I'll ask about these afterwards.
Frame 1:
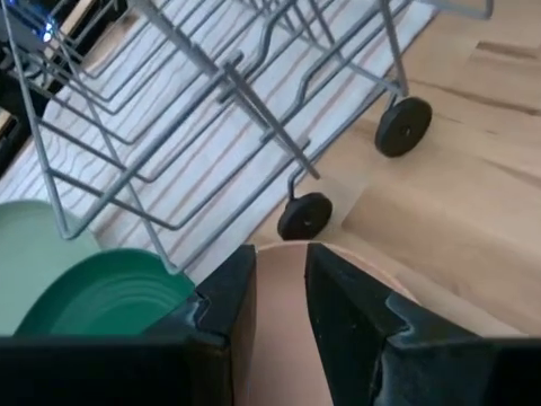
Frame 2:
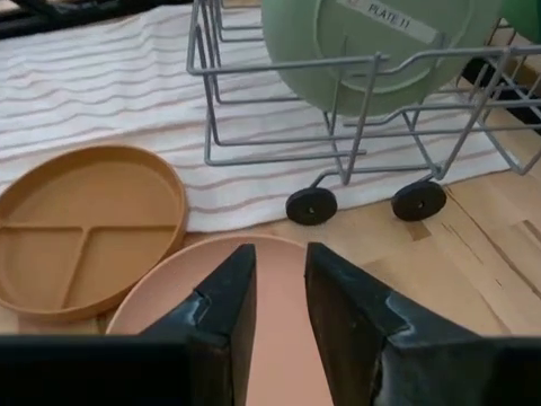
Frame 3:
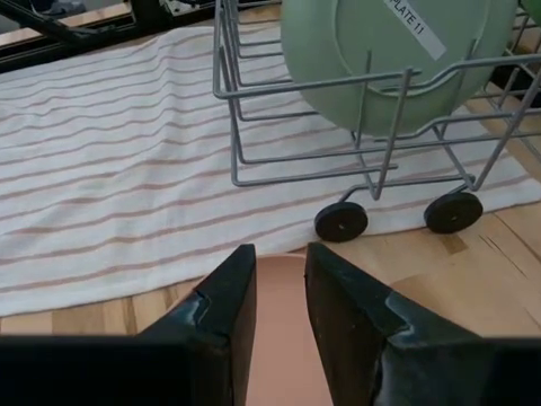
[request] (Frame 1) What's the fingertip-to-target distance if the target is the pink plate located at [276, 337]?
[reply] 18.2 cm
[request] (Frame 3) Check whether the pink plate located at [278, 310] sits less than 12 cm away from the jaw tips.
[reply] no
